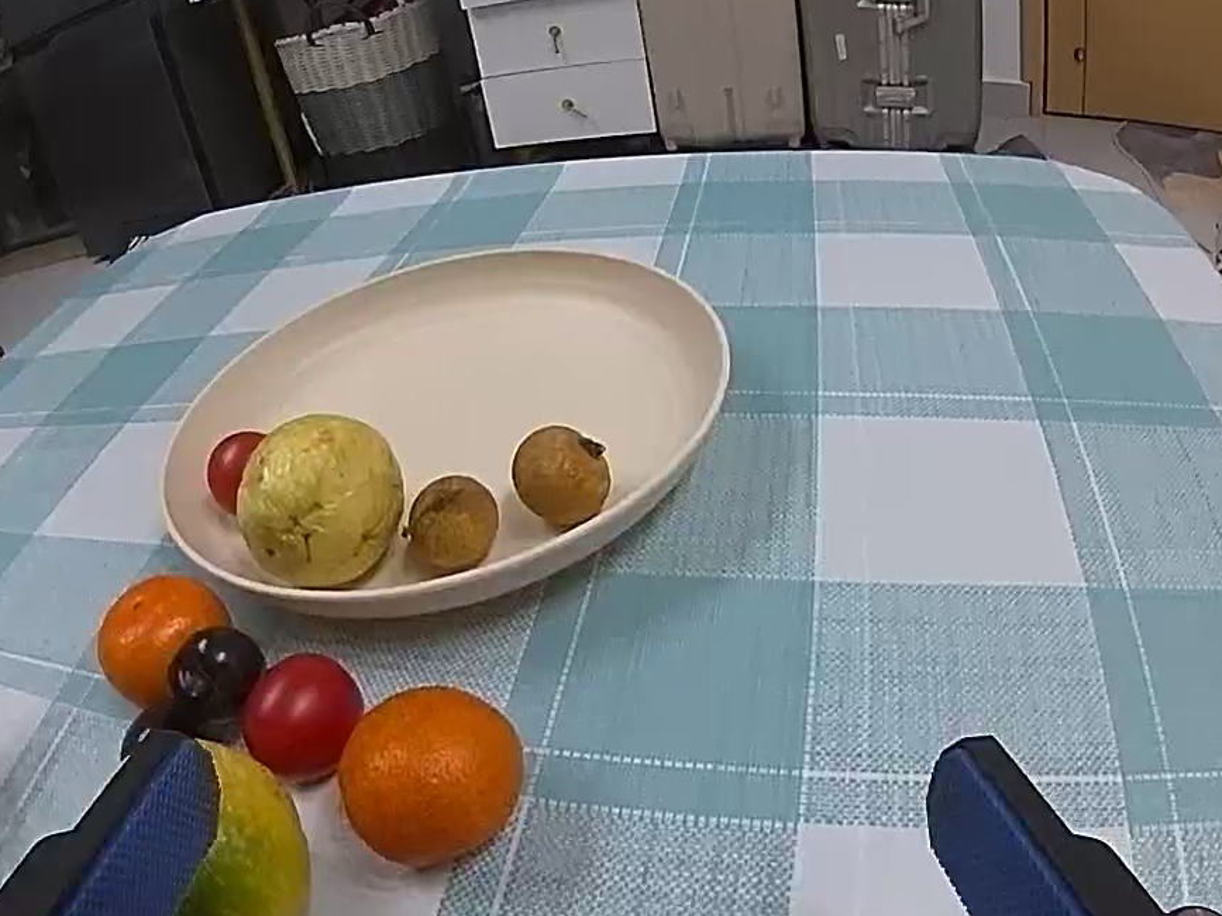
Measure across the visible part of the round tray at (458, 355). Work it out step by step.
Physical span ≈ 20.5 cm
Edge pixels: (163, 517), (727, 352)
Span in the image = √((727 - 163)² + (517 - 352)²) = 588 px
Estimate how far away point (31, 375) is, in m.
0.469
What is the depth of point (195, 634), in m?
0.218
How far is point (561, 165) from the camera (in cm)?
54.5
